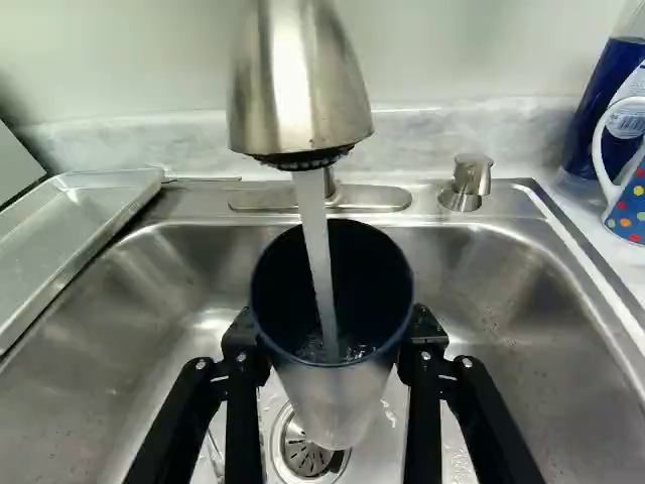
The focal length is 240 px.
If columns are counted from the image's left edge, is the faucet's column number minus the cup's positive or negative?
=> Positive.
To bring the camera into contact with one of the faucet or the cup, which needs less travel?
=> The cup.
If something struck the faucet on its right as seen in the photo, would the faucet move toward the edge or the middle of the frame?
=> The middle.
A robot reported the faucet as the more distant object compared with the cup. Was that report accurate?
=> Yes.
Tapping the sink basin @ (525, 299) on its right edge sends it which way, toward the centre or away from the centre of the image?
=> Toward the centre.
